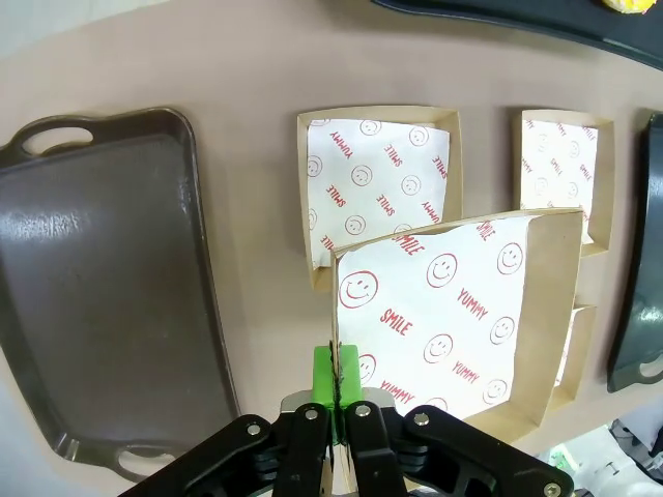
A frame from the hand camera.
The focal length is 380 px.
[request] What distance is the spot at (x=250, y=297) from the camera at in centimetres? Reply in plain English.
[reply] The spot at (x=250, y=297) lies at roughly 33.7cm from the camera.
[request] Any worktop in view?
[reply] yes
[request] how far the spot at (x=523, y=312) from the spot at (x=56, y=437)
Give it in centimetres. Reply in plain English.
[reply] The distance from the spot at (x=523, y=312) to the spot at (x=56, y=437) is 54.0cm.
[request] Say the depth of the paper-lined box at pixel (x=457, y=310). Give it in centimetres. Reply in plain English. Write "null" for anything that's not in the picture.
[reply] The z-distance from the camera to the paper-lined box at pixel (x=457, y=310) is 16.8cm.
